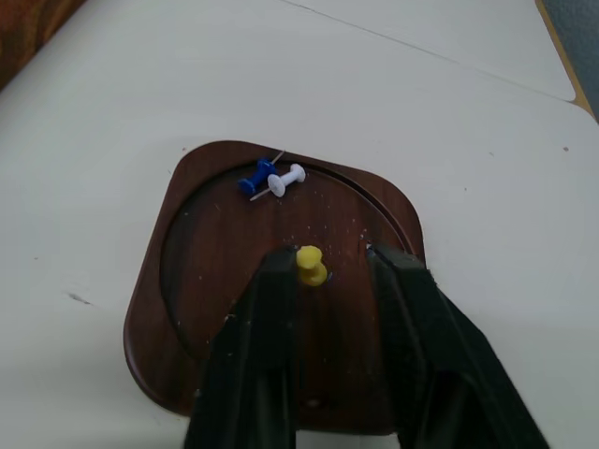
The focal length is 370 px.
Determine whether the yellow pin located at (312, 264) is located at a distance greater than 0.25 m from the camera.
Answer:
Nope
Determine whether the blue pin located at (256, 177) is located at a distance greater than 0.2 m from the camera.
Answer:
Nope
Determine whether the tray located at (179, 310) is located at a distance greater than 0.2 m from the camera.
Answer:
Nope
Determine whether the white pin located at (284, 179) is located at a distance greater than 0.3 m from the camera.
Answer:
Nope
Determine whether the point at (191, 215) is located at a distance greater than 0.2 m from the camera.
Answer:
Nope
